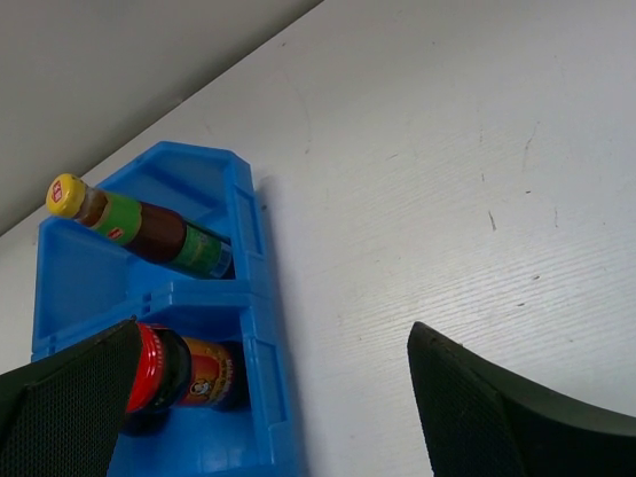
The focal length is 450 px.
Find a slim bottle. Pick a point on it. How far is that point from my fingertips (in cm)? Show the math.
Where the fingertips would meet: at (273, 332), depth ≈ 14.9 cm
Slim bottle: at (152, 232), depth ≈ 38.1 cm
Forward = object depth − fingertip depth = 38.1 − 14.9 = 23.2 cm
Right of the fingertips ≈ -11.2 cm
Down from the fingertips ≈ -5.9 cm
Total distance = √(forward² + right² + down²) = √(23.2² + (-11.2)² + (-5.9)²) = 26.4 cm
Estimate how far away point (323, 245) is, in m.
0.425
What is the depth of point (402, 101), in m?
0.416
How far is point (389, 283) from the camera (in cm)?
38.0
